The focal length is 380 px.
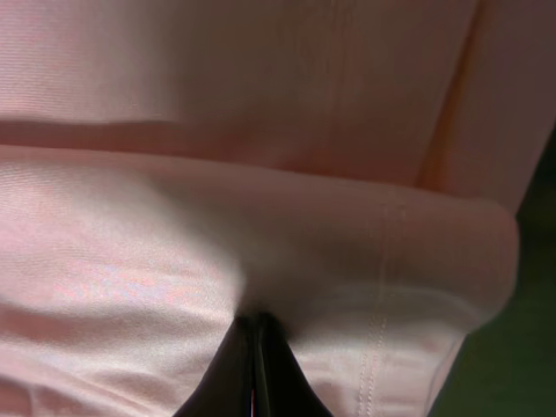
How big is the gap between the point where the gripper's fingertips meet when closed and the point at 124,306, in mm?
35

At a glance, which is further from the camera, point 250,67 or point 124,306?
point 124,306

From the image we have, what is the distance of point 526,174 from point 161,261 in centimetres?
7.6

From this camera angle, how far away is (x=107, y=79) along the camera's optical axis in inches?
2.66

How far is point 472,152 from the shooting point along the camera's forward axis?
6.9 centimetres

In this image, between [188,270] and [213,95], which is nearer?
[213,95]

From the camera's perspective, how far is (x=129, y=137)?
0.074 metres

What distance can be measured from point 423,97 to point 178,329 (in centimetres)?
8.0

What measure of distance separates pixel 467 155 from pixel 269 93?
3.7 cm

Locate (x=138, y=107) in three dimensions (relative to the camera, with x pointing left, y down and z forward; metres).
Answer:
(0.027, -0.019, 0.070)

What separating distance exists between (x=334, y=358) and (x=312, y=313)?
0.019m

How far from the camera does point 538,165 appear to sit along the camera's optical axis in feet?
0.220

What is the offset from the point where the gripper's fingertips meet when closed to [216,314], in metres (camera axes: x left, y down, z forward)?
(0.010, -0.007, 0.001)

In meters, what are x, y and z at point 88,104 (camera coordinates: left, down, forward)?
(0.037, -0.020, 0.070)

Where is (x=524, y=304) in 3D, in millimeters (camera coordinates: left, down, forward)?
(-55, 21, 87)

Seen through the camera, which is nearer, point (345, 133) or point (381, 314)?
point (345, 133)

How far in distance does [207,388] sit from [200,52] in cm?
5.6

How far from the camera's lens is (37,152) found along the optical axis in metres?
0.076

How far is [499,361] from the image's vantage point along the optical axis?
100 mm

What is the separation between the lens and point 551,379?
103 millimetres

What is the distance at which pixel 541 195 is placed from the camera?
70mm

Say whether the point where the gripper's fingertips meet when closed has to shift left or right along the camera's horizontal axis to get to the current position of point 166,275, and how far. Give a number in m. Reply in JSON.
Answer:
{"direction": "left", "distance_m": 0.021}

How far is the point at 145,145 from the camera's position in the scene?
2.93 inches
